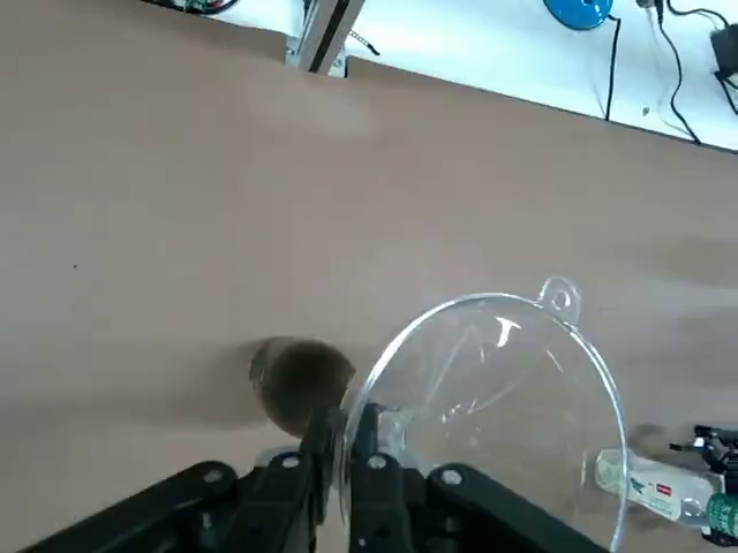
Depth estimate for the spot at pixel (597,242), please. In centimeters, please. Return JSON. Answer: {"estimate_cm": 68.1}
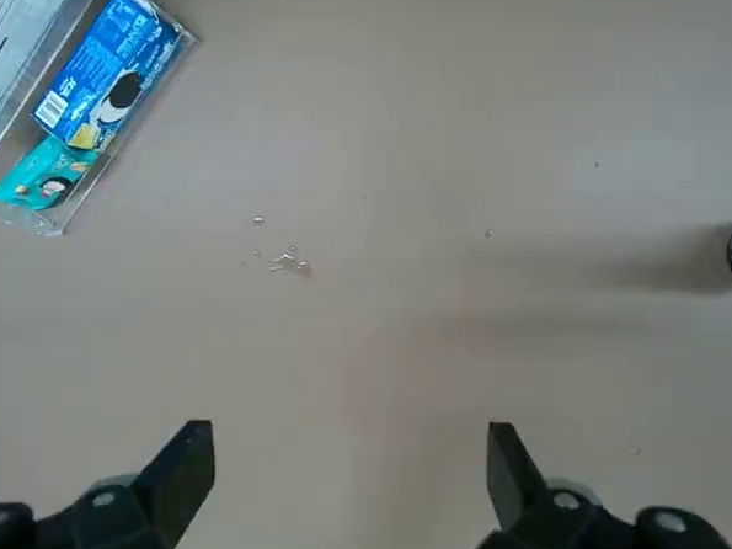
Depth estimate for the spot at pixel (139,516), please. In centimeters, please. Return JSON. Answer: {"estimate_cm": 9.3}
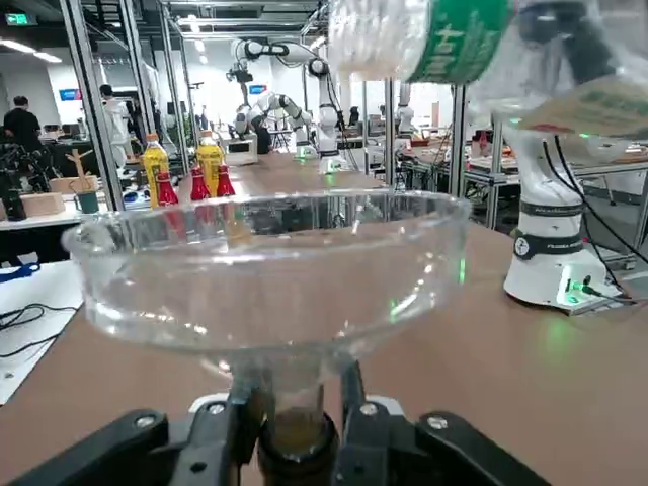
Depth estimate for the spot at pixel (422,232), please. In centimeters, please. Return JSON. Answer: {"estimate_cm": 10.0}
